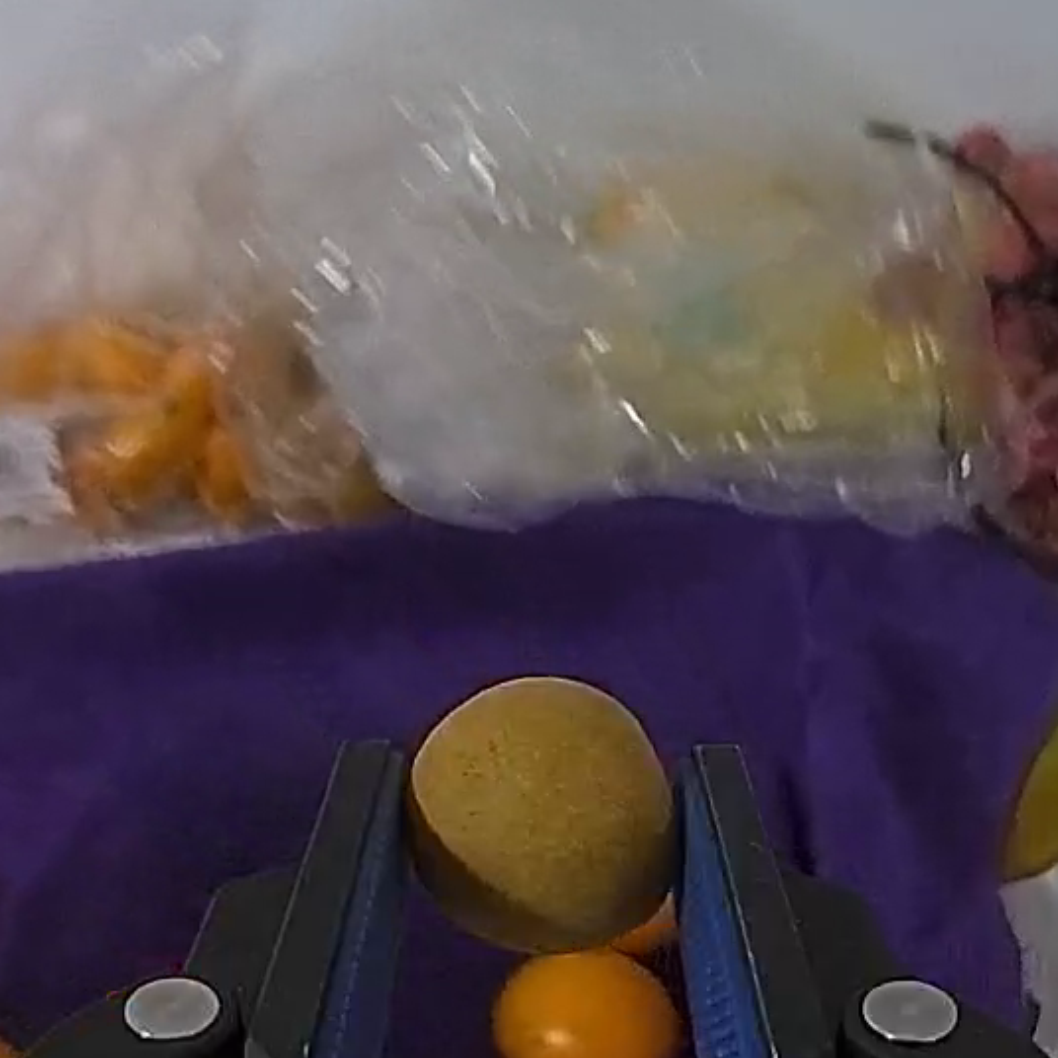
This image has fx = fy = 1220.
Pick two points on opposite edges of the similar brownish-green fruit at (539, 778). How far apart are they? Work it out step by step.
Real size ≈ 2.7 cm
Opposite edges: (531, 677), (554, 954)
Size in the image = √((554 − 531)² + (954 − 677)²) = 278 px
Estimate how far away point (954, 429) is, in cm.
29.3
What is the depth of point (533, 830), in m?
0.107
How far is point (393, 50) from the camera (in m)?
0.419
